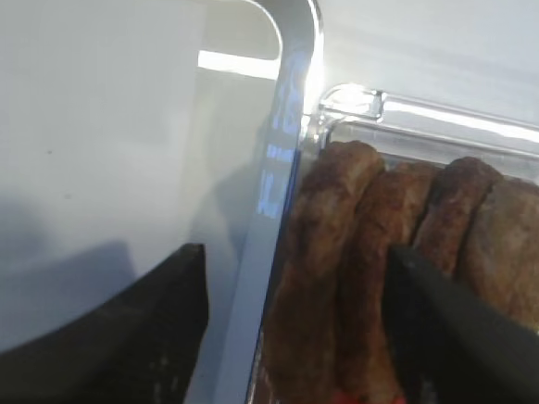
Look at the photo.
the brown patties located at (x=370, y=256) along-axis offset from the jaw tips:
1.4 cm
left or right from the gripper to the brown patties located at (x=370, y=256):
right
